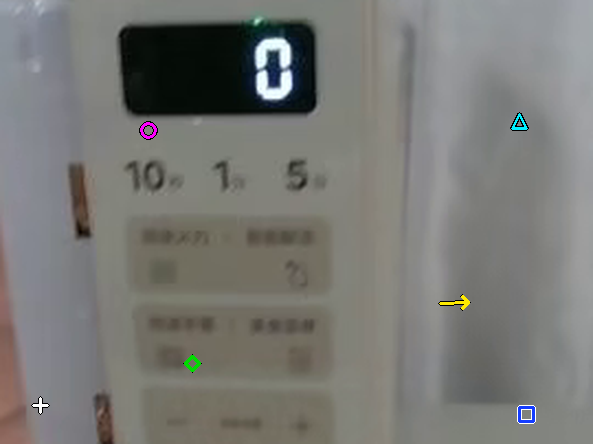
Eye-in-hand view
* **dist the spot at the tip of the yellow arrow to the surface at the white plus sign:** 38.5 cm
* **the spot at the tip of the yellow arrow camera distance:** 59.7 cm
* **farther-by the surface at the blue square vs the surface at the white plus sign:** 23.9 cm
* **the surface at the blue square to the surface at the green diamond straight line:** 31.3 cm
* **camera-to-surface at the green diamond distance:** 25.5 cm
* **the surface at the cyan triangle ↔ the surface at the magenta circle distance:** 37.4 cm
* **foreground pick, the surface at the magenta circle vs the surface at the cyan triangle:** The surface at the magenta circle
